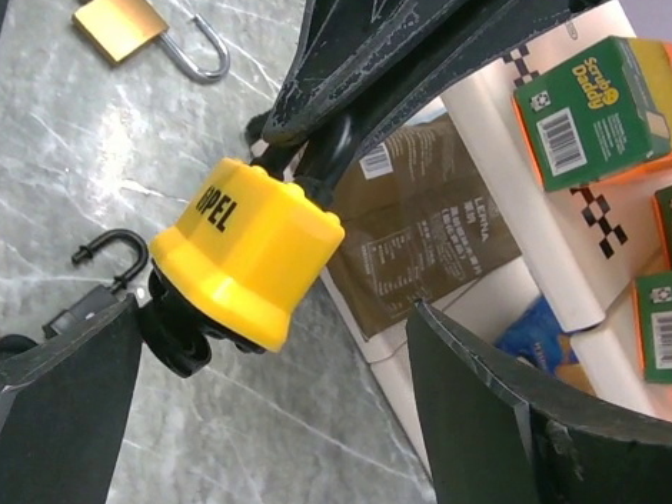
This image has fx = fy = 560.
Relative to the gripper, the brass padlock at (x=117, y=20) is on the left.
The distance between the lens and the brass padlock at (x=117, y=20) is 466 millimeters.
